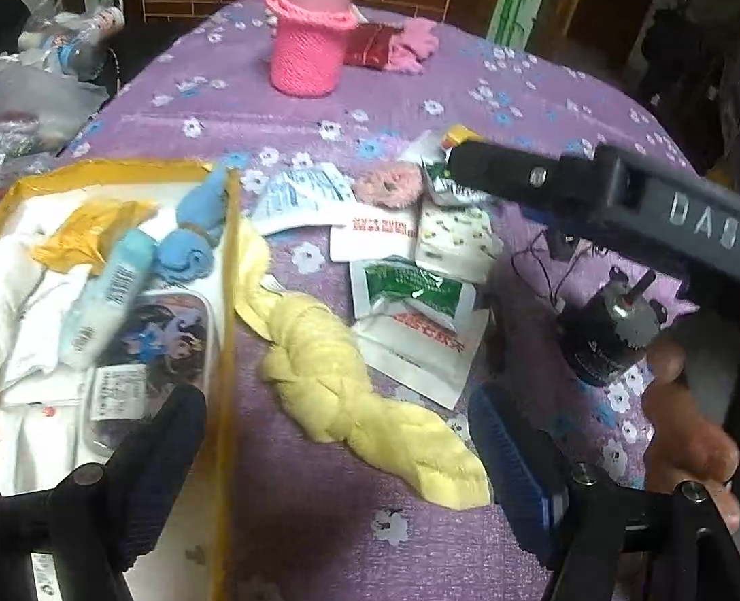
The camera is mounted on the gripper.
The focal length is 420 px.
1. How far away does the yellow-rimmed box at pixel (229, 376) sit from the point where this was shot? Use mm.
180 millimetres
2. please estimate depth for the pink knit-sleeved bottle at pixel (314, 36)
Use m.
0.355 metres
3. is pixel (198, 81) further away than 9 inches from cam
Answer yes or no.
yes
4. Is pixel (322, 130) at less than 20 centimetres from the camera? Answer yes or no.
no
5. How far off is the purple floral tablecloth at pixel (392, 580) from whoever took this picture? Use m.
0.177 metres
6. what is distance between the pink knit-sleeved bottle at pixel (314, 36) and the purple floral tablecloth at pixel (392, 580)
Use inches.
17.6 inches
